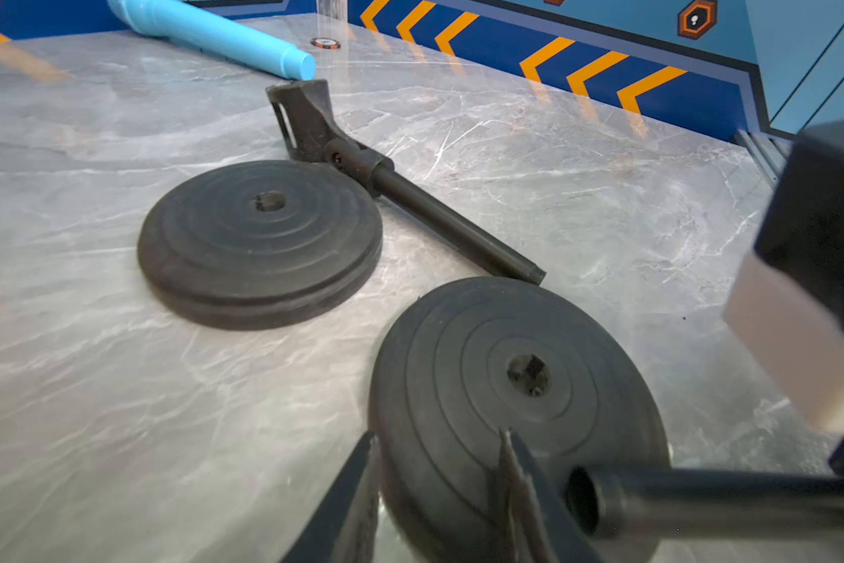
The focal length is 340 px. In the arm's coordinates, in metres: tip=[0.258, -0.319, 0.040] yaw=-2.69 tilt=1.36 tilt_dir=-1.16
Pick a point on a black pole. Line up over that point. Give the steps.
Black pole: at (621, 503)
Spot straight below the gripper: (435, 467)
Error right in the image ~ 0.046 m
Error up in the image ~ -0.013 m
Image right, in the arm's axes = (cos(yaw), sin(yaw)) = (cos(-2.69), sin(-2.69)) = (-0.900, -0.436)
Image up, in the arm's axes = (-sin(yaw), cos(yaw)) = (0.436, -0.900)
Move = error right * image right + error up * image up = 0.046 * (-0.900, -0.436) + (-0.013) * (0.436, -0.900) = (-0.047, -0.008) m
Target = tip + move = (0.258, -0.319) + (-0.047, -0.008) = (0.211, -0.327) m
Distance to move = sqrt((-0.047)**2 + (-0.008)**2) = 0.048 m
Lined up to begin with (within 0.02 m)? 0.048 >= 0.02, so no
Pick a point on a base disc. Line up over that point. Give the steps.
Base disc: at (258, 244)
Spot straight below the gripper: (435, 467)
Error right in the image ~ -0.081 m
Error up in the image ~ 0.077 m
Image right, in the arm's axes = (cos(yaw), sin(yaw)) = (cos(-2.69), sin(-2.69)) = (-0.900, -0.436)
Image up, in the arm's axes = (-sin(yaw), cos(yaw)) = (0.436, -0.900)
Move = error right * image right + error up * image up = -0.081 * (-0.900, -0.436) + 0.077 * (0.436, -0.900) = (0.106, -0.034) m
Target = tip + move = (0.258, -0.319) + (0.106, -0.034) = (0.364, -0.353) m
Distance to move = sqrt(0.106**2 + (-0.034)**2) = 0.111 m
Lined up to begin with (within 0.02 m)? 0.111 >= 0.02, so no
